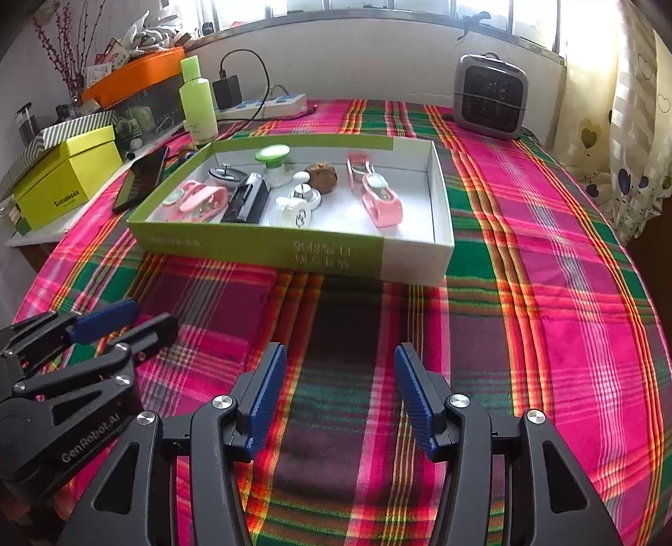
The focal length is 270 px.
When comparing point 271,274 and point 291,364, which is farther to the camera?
point 271,274

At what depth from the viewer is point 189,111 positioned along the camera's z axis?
324mm

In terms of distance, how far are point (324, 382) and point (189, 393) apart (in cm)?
7.5

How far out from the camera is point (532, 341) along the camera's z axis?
0.126 m

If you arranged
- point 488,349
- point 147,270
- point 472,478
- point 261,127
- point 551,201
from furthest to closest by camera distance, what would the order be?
point 261,127
point 551,201
point 147,270
point 488,349
point 472,478

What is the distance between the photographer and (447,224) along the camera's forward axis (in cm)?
14.4

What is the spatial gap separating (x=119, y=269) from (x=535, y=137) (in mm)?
680

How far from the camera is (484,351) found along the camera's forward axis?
12.7 cm

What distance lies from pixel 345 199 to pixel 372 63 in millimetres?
482

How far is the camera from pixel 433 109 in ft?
1.403

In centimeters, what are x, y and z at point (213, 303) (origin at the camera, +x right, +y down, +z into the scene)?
(-7.8, 1.9, 15.9)

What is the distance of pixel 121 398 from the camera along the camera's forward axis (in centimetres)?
6.8

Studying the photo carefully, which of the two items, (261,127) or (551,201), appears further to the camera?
(261,127)

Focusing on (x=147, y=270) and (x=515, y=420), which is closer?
(x=515, y=420)

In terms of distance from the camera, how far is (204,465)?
47 millimetres

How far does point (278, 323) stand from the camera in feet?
0.485

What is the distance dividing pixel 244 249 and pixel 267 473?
0.129 meters

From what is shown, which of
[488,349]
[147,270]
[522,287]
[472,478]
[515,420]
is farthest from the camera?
[147,270]

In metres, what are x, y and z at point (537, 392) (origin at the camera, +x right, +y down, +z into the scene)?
(0.109, 0.064, 0.106)

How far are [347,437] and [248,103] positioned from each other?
0.551 metres

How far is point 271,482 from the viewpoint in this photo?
9.2cm

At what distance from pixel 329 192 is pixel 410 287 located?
4.42 inches

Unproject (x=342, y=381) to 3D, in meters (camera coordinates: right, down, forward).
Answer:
(0.003, 0.053, 0.124)
